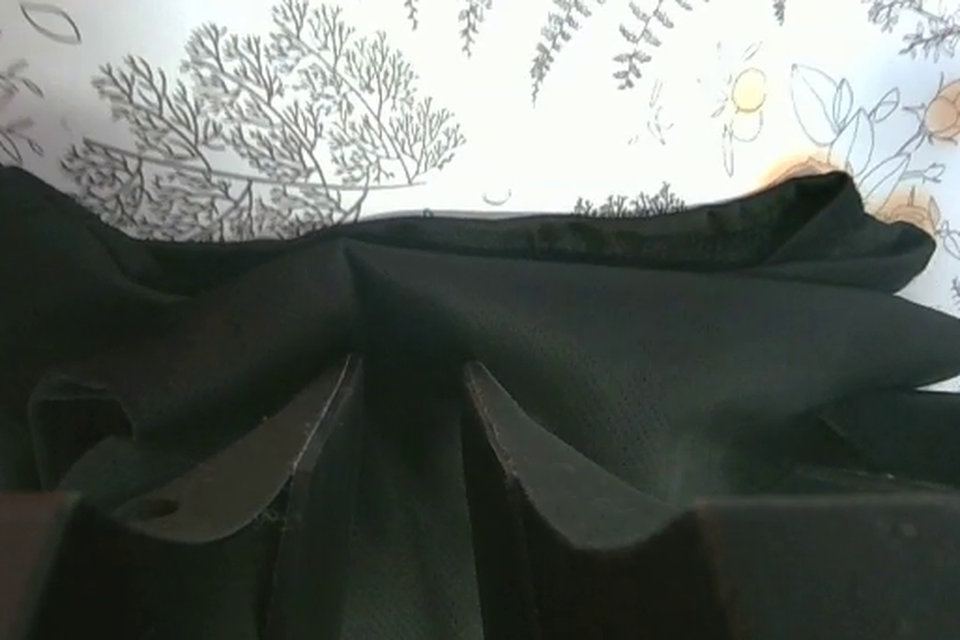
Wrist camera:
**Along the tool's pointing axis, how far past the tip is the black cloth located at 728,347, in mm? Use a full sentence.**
Depth-wise, along the approach, the black cloth located at 728,347 lies in front of the fingers by 13 millimetres.

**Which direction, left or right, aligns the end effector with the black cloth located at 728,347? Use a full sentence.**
Aligning the TCP with the black cloth located at 728,347 requires a shift to the right.

